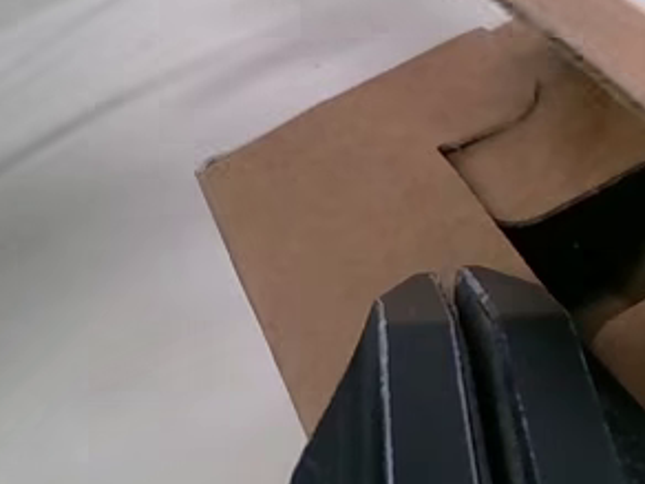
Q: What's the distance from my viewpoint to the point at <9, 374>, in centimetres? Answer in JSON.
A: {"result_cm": 21.6}
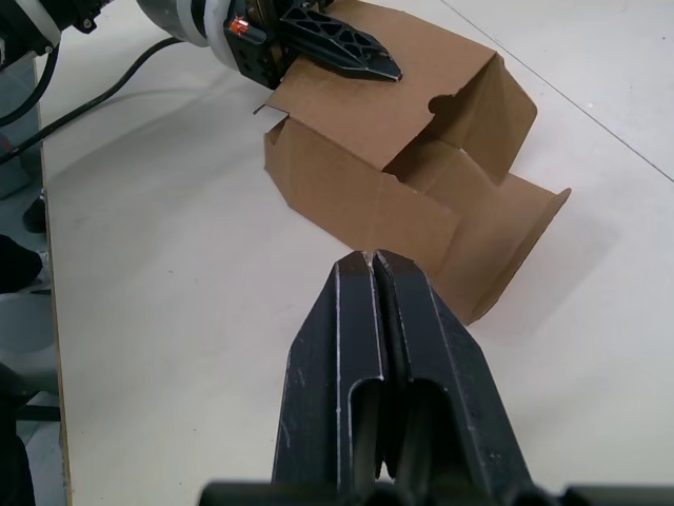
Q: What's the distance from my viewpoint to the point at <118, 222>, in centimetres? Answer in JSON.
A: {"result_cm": 29.3}
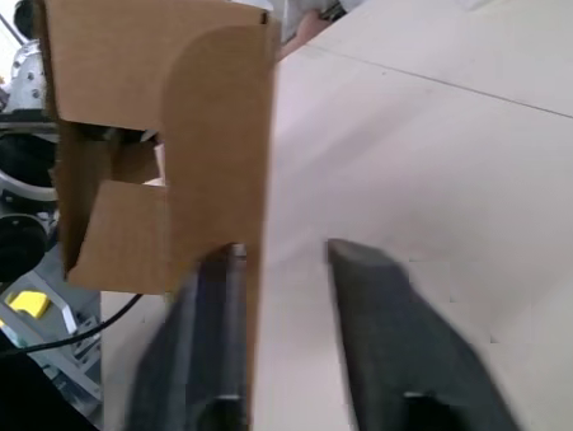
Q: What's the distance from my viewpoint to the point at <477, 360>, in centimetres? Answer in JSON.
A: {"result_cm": 7.1}
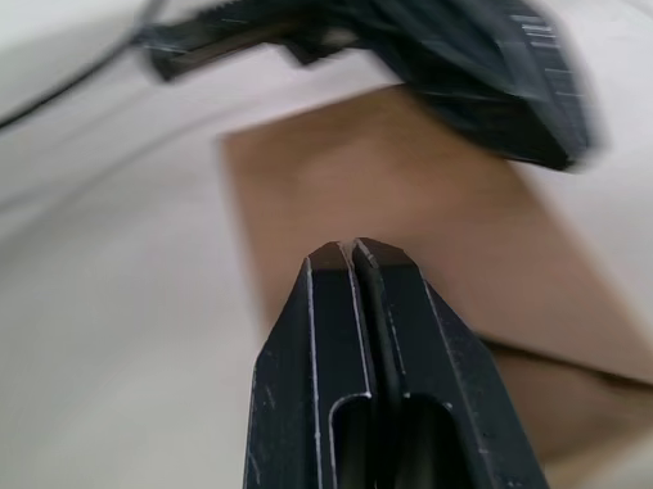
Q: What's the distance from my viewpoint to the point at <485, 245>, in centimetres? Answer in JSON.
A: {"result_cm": 10.5}
